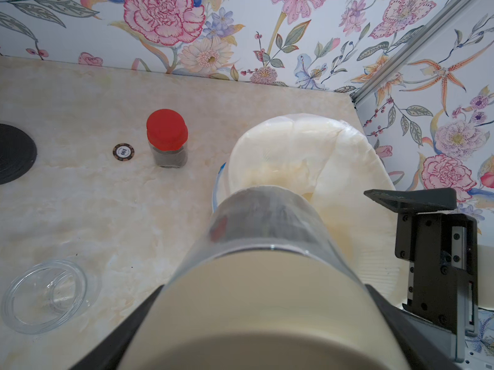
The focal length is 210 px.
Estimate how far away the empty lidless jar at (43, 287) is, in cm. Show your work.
Actual size: about 10.3 cm
Edges: (32, 266), (63, 322)
Size in pixels = sqrt((63 - 32)^2 + (322 - 266)^2) = 64 px
Distance = focal length * actual size / size in pixels = 210 * 10.3 / 64 = 33.8 cm
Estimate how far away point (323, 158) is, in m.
0.361
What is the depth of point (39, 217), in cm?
37.2
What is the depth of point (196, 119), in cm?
56.0
